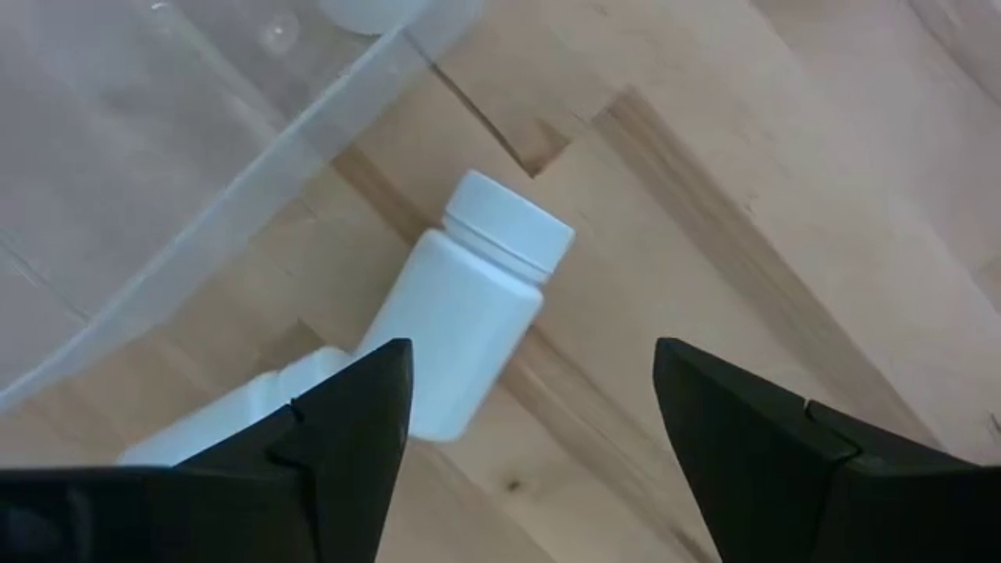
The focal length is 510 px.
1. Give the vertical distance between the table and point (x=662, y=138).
0.0 cm
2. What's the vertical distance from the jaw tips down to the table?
6.4 cm
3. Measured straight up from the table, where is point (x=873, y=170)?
0.0 cm
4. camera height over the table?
16.9 cm
